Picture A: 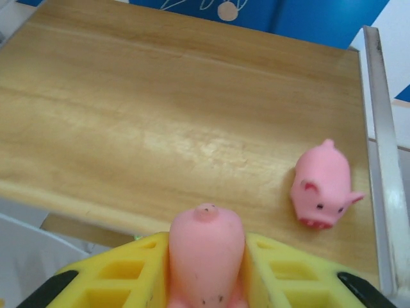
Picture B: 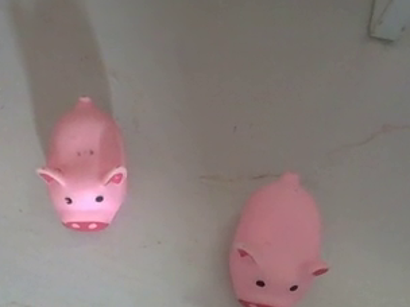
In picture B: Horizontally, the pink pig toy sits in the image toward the left.
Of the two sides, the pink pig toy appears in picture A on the right.
